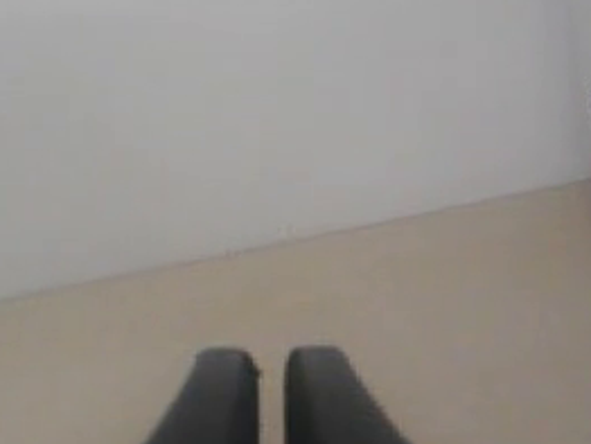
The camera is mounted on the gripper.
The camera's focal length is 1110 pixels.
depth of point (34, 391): 58.4 centimeters.
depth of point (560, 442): 46.3 centimeters.
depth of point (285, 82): 62.9 centimeters.
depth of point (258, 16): 61.0 centimeters.
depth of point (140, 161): 64.5 centimeters.
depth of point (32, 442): 54.0 centimeters.
